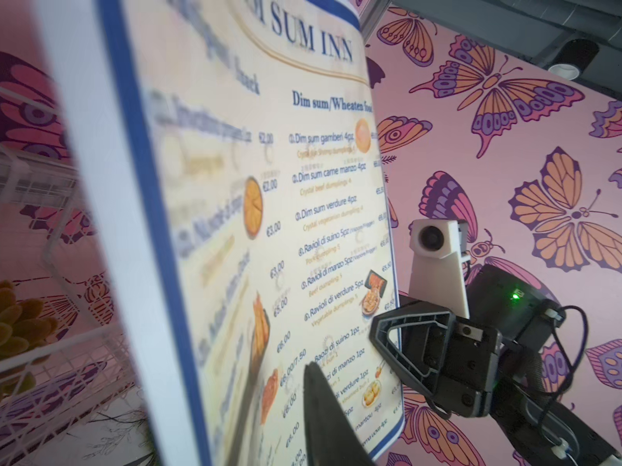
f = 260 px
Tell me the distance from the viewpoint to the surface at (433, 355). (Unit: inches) Close to 8.9 inches.
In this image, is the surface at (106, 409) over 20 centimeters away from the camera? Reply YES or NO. YES
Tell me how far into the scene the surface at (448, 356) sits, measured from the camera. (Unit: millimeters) 233 millimeters.
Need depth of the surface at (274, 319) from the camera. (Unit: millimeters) Close to 119 millimeters.
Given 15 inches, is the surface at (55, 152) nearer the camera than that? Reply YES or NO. YES
